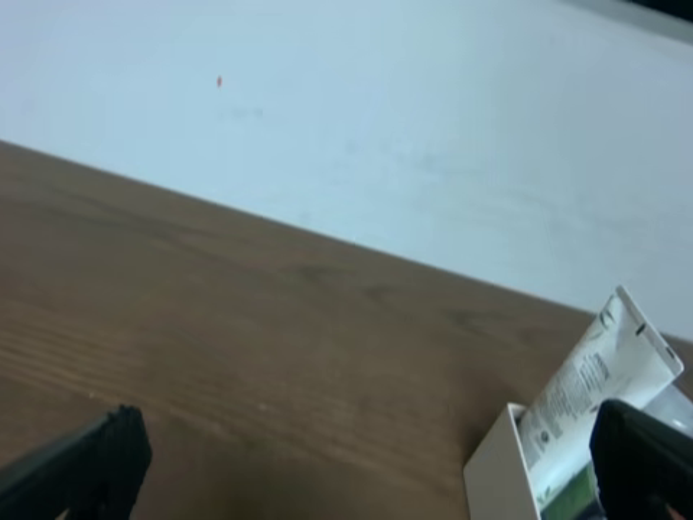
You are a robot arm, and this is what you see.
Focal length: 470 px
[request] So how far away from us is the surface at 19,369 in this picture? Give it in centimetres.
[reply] 39.0 centimetres
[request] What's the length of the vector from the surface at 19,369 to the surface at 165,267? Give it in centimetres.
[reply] 18.2 centimetres
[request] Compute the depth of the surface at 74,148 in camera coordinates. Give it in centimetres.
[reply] 66.7 centimetres
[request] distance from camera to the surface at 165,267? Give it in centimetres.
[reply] 54.0 centimetres
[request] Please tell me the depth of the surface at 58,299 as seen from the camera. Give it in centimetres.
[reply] 46.0 centimetres
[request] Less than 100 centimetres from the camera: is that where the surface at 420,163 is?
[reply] Yes
